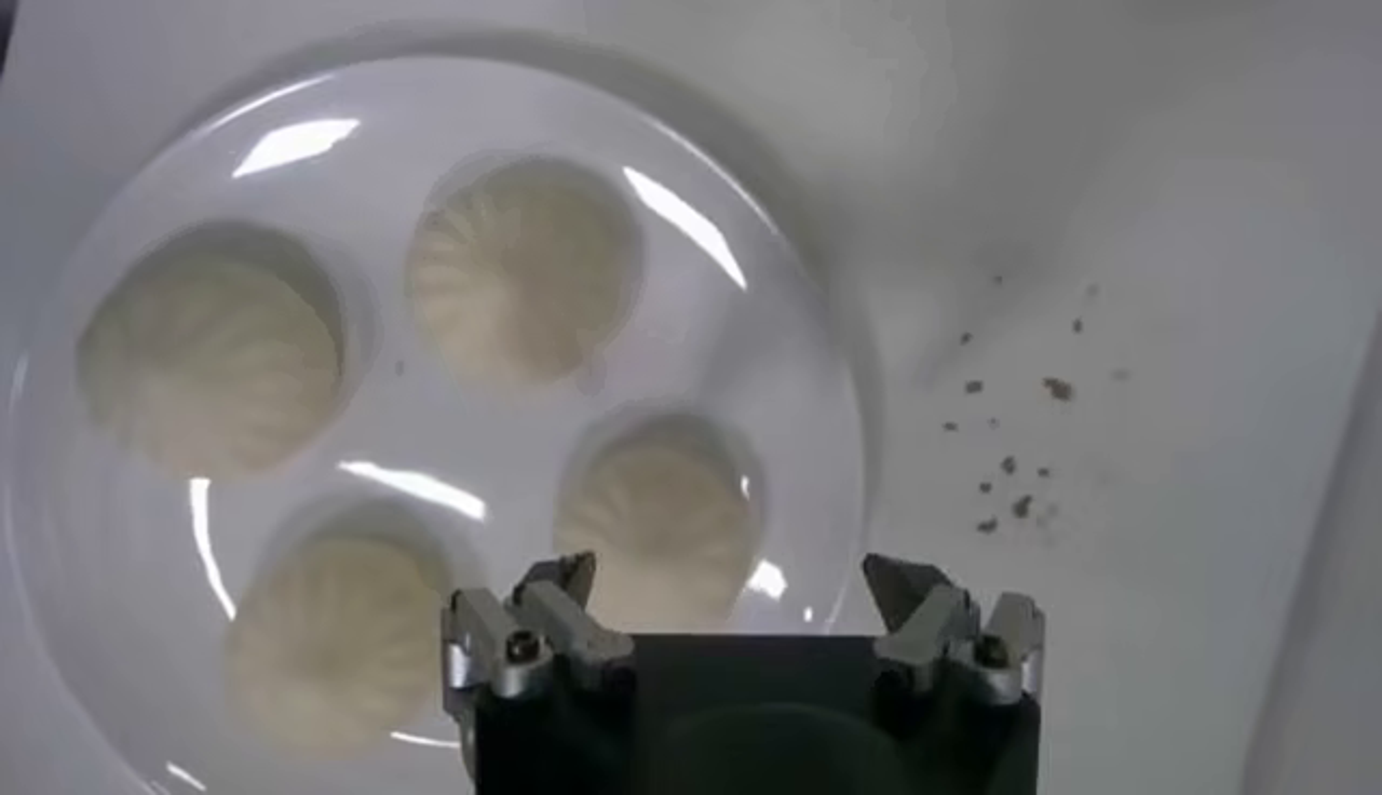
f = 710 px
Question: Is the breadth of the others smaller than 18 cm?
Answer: yes

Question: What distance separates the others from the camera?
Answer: 27.1 cm

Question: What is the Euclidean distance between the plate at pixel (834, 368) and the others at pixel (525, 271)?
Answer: 12.8 cm

